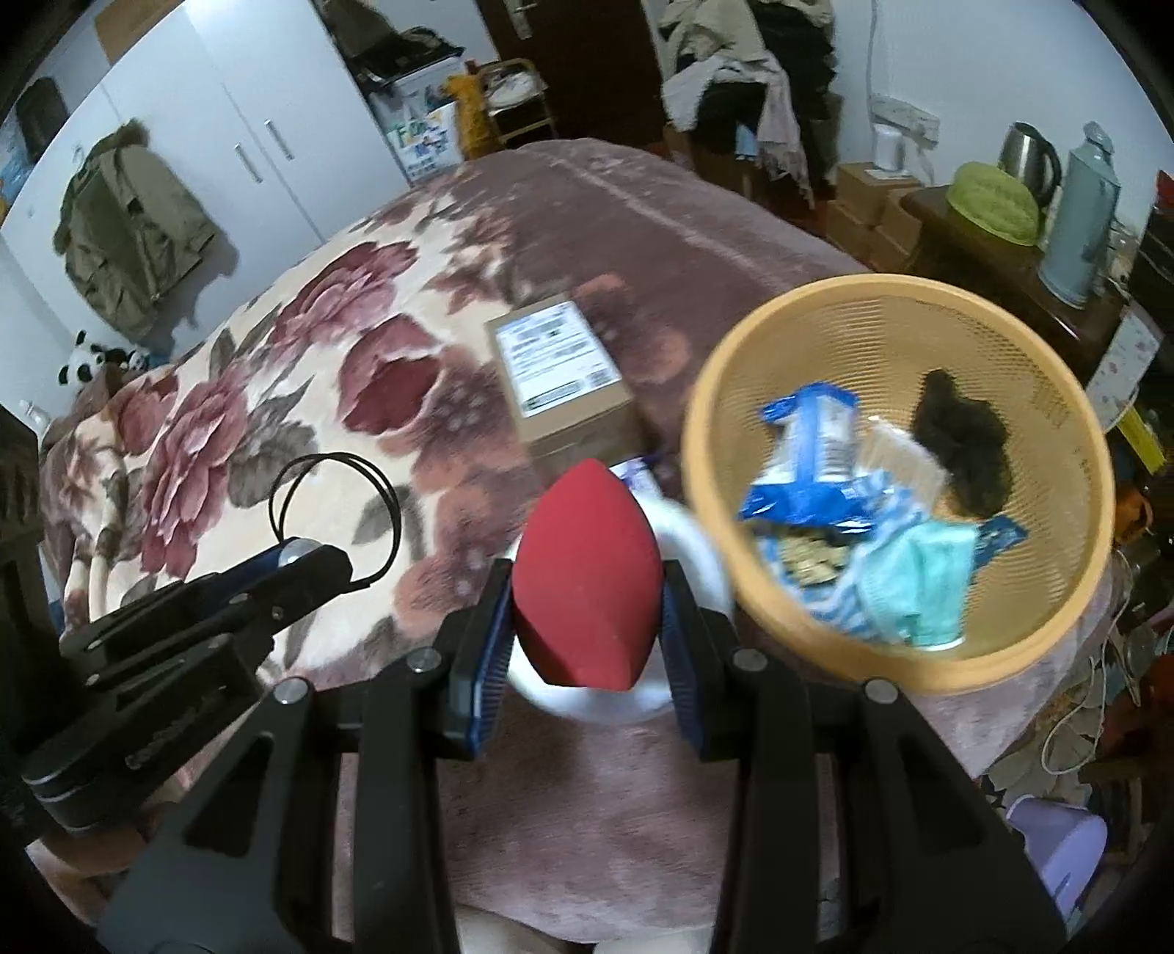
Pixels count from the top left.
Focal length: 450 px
Query: If the robot turned its wrist camera as little as possible so that the blue packet at 808,485 ended up dead centre, would it turn right or left?
Result: Right
Query: For a viewer looking at a mirror reflection of this photo, which item sits on the right-hand side, the red sponge or the blue packet at 808,485?
Result: The red sponge
